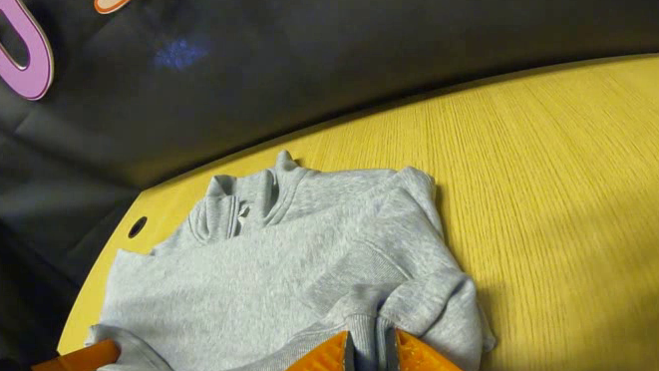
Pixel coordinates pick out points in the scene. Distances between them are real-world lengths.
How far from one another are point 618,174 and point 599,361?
6.50 inches

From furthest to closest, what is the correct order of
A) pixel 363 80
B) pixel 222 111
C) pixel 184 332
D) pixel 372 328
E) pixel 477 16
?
1. pixel 222 111
2. pixel 363 80
3. pixel 477 16
4. pixel 184 332
5. pixel 372 328

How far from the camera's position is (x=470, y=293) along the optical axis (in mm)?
149

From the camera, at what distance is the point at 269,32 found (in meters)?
0.36

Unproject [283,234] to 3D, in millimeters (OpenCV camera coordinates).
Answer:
(-43, 52, 294)

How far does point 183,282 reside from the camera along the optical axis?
312mm

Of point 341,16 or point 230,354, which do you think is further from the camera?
point 341,16

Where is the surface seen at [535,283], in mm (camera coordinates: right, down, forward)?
(127, 69, 161)

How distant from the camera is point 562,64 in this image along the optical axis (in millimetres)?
316

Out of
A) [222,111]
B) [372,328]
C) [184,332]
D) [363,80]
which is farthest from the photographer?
[222,111]

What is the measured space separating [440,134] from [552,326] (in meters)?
0.24

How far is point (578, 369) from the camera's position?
10.7 centimetres

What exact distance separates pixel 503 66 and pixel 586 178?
0.23 metres

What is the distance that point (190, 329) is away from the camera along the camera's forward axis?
261 millimetres

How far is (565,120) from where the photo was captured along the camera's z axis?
0.811 feet

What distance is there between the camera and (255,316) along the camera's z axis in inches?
9.65

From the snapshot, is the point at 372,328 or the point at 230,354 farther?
the point at 230,354

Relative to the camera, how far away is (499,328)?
15.3cm

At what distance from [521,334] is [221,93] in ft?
1.53

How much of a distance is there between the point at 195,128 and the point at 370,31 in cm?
31.3

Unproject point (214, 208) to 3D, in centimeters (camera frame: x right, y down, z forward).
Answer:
(-14.7, 3.2, 38.9)

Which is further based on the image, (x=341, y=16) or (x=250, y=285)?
(x=341, y=16)

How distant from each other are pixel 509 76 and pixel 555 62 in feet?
0.26
